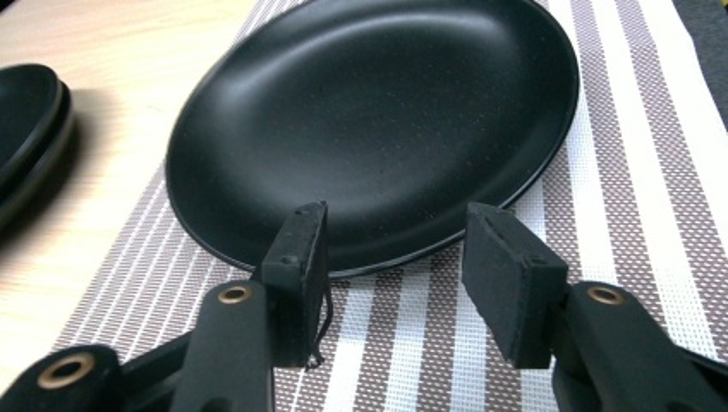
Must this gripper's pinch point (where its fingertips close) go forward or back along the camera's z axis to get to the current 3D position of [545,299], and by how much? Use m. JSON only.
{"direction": "back", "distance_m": 0.043}

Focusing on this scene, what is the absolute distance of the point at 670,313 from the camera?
124mm

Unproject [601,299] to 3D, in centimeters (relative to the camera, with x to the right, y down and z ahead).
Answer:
(4.2, 1.7, 6.6)

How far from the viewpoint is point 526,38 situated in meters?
0.188

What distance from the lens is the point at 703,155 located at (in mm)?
152

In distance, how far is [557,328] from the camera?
6.8 cm

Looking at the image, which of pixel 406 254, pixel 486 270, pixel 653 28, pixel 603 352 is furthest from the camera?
pixel 653 28

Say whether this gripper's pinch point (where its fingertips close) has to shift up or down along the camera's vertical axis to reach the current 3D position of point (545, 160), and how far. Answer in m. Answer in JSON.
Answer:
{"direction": "up", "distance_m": 0.023}

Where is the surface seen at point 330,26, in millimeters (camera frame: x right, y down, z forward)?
(-22, -121, 252)

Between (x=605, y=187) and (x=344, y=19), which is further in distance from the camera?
(x=344, y=19)

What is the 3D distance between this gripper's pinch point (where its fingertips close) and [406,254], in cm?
2.3

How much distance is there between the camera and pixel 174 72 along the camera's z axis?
313mm

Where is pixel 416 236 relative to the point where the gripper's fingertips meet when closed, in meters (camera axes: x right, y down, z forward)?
(0.012, 0.005, 0.035)

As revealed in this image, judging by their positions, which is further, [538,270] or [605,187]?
[605,187]

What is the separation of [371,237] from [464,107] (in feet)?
0.282

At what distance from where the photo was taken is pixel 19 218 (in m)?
0.256

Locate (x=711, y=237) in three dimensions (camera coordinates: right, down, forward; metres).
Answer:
(0.126, 0.012, 0.134)

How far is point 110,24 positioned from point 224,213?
37.9 centimetres

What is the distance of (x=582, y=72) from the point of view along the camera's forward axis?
19.2 centimetres

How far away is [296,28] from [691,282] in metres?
0.248

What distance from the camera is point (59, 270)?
217mm

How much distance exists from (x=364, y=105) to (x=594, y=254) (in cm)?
13.7

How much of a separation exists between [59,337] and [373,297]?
166 millimetres

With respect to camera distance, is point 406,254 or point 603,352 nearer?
point 603,352

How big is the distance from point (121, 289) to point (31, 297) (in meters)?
0.062

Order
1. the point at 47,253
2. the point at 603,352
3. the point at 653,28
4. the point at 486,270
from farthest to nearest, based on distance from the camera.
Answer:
1. the point at 47,253
2. the point at 653,28
3. the point at 486,270
4. the point at 603,352

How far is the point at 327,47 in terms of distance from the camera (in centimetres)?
25.0
